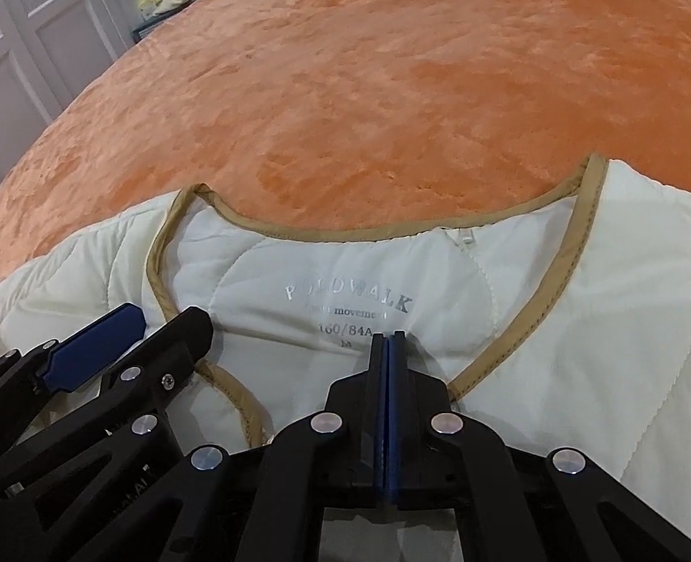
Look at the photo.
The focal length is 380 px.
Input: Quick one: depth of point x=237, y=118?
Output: 227 mm
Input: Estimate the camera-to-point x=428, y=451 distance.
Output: 74 mm
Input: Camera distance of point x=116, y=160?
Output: 260 mm
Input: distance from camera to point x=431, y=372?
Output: 104 mm
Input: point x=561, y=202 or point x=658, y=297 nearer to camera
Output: point x=658, y=297
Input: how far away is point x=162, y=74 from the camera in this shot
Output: 376 mm
